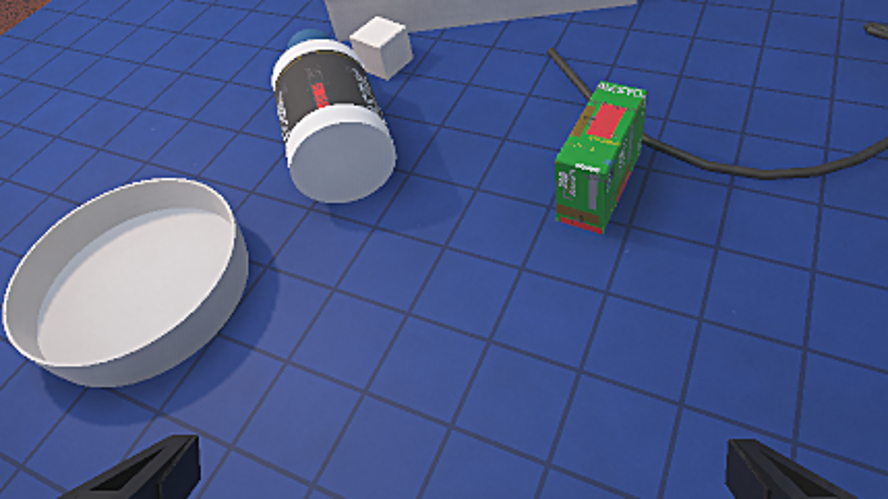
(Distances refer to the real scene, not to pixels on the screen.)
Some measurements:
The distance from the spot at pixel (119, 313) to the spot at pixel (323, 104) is 146 mm.
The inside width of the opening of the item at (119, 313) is 110 mm.
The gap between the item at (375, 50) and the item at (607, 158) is 149 mm.
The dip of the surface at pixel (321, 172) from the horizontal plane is 90 deg.
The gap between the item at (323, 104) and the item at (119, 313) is 34 mm.
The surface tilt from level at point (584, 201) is 90 deg.
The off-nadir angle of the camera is 38 deg.
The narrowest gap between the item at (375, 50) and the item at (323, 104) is 12 mm.
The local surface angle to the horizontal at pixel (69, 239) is 85 deg.
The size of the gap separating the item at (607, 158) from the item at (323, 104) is 89 mm.
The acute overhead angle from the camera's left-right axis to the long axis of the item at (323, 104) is 73 deg.
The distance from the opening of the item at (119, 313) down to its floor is 21 mm.
